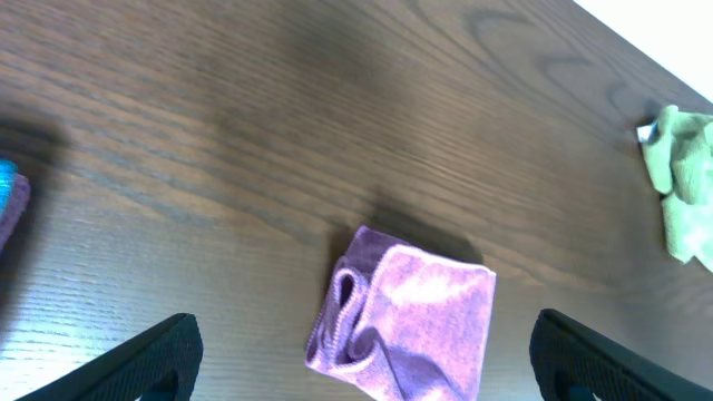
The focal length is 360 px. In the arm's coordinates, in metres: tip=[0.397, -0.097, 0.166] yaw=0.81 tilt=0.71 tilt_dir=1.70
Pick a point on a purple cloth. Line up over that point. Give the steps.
Purple cloth: pixel (18, 198)
Spot straight below the gripper: (236, 267)
Gap right in the picture: about -0.111 m
Gap up in the picture: about 0.041 m
Picture right, in the arm's axes = (cos(yaw), sin(yaw)) = (cos(0.81), sin(0.81)) = (0.689, 0.724)
Picture up, in the arm's axes = (-sin(yaw), cos(yaw)) = (-0.724, 0.689)
Move = gap right * picture right + gap up * picture up = -0.111 * (0.689, 0.724) + 0.041 * (-0.724, 0.689) = (-0.106, -0.052) m
Goal = tip + move = (0.397, -0.097) + (-0.106, -0.052) = (0.291, -0.149) m
Distance to move = sqrt((-0.106)^2 + (-0.052)^2) = 0.118 m
Lined up before the move (within 0.02 m)? 0.118 >= 0.02, so no
